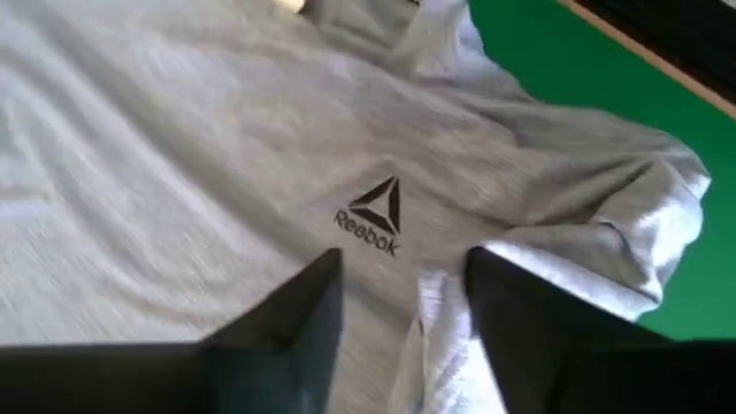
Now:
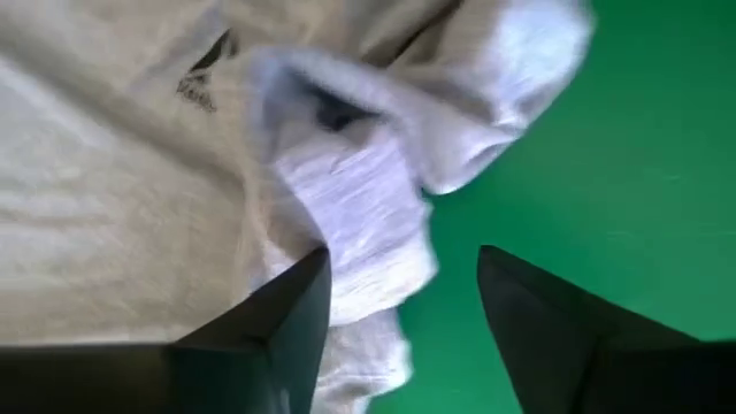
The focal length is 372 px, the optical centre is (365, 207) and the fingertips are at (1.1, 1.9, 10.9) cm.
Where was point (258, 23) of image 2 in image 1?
[426, 180]
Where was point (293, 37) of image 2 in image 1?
[459, 198]
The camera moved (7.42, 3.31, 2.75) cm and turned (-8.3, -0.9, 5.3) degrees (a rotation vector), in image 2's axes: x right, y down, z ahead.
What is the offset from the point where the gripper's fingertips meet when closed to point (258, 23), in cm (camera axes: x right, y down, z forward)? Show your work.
Match in image 1: (426, 180)
Lens distortion: small
Corrected for the turn = (426, 180) rotated by (8.3, 0.9, -5.3) degrees = (428, 119)
Shift in x = 428 − 258 = 170 px
Pixels from centre = 428 − 365 = 63 px
Depth = (focal length × move right − pixels from centre × move ahead) ÷ shift = (372 × 7.42 − 63 × 2.75) ÷ 170 = (2760.24 − 173.25) ÷ 170 = 2586.99 ÷ 170 = 15.2 cm
Right of the camera = (x − centre x) × depth ÷ focal length = (258 − 365) × 15.2 ÷ 372 = -4.4 cm
Down from the camera = (y − centre y) × depth ÷ focal length = (23 − 207) × 15.2 ÷ 372 = -7.5 cm
From the fingertips = (right, down, depth) − fingertips = (-4.4, -7.5, 15.2) − (1.1, 1.9, 10.9) = (-5.5, -9.4, 4.3) cm
Would the fingertips close on that exact spot? no
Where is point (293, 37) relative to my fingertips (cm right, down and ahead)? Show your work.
Match in image 1: (459, 198)
Lens distortion: small
Corrected for the turn = (459, 198) rotated by (8.3, 0.9, -5.3) degrees = (463, 134)
Shift in x = 463 − 293 = 170 px
Pixels from centre = 463 − 365 = 98 px
Depth = (focal length × move right − pixels from centre × move ahead) ÷ shift = (372 × 7.42 − 98 × 2.75) ÷ 170 = (2760.24 − 269.5) ÷ 170 = 2490.74 ÷ 170 = 14.7 cm
Right of the camera = (x − centre x) × depth ÷ focal length = (293 − 365) × 14.7 ÷ 372 = -2.8 cm
Down from the camera = (y − centre y) × depth ÷ focal length = (37 − 207) × 14.7 ÷ 372 = -6.7 cm
From the fingertips = (right, down, depth) − fingertips = (-2.8, -6.7, 14.7) − (1.1, 1.9, 10.9) = (-3.9, -8.6, 3.8) cm
Would the fingertips close on that exact spot? no
